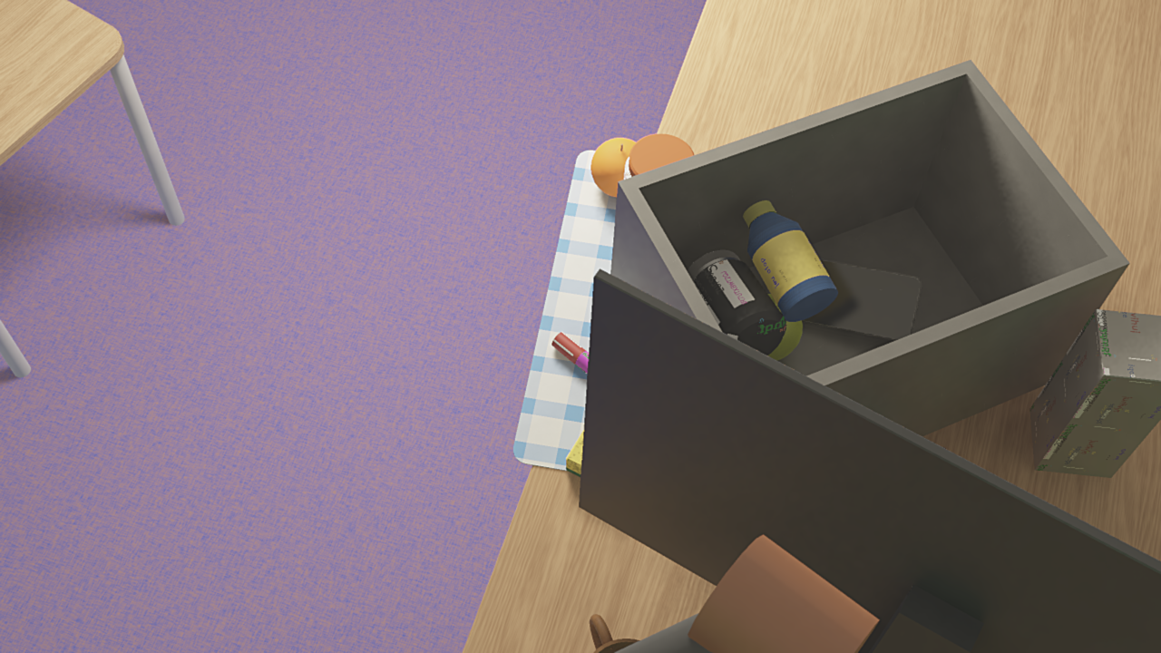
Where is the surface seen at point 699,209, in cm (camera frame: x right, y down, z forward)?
(11.5, -11.2, 131.7)

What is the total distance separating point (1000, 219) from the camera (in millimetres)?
1354

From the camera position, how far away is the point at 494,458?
2239 mm

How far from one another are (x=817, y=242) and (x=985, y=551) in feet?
2.053

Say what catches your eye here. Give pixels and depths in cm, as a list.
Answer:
- jar [738,300]: 128.4 cm
- bottle [787,263]: 127.4 cm

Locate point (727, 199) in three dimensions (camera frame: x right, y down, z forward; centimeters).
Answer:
(14.3, -12.3, 132.4)

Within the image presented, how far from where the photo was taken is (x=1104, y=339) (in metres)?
1.203

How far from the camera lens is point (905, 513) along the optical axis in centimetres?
92.0

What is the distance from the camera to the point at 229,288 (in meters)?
2.395

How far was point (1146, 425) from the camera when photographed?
1.251m

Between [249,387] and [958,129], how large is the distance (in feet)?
4.425

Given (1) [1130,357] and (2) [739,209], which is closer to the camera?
(1) [1130,357]

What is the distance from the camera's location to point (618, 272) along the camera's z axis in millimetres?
1345

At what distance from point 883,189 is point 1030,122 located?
25.9 cm

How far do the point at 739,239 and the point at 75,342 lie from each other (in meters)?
1.389

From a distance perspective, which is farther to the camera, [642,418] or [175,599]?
[175,599]

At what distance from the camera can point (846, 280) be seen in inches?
55.24
